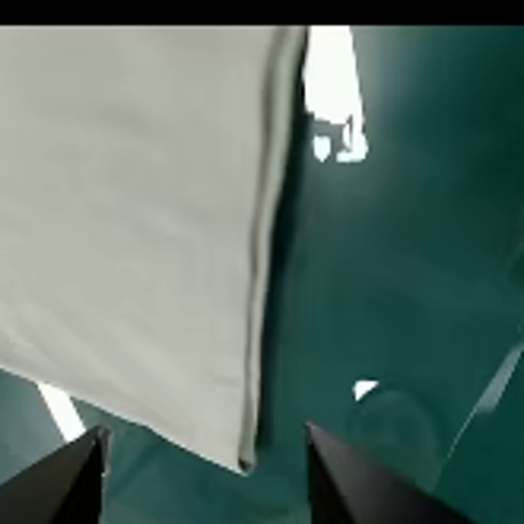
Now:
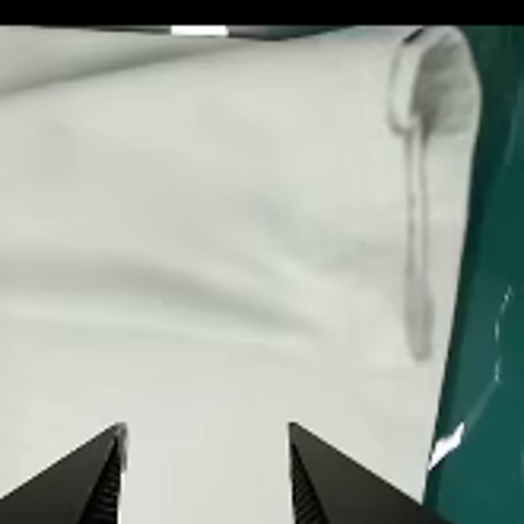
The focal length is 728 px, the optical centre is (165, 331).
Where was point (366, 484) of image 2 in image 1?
on the gripper
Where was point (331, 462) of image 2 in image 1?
on the gripper
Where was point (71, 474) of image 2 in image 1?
on the gripper
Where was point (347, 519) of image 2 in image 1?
on the gripper
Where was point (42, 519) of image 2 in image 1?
on the gripper
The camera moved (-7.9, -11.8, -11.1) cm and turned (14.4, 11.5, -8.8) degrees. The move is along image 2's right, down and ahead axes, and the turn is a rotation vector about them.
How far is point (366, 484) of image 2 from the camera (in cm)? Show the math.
In image 1: it moves with the camera, so can't triangulate
Depth ≈ 13.5 cm
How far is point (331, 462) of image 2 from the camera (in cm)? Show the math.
In image 1: it moves with the camera, so can't triangulate
Depth ≈ 14.8 cm
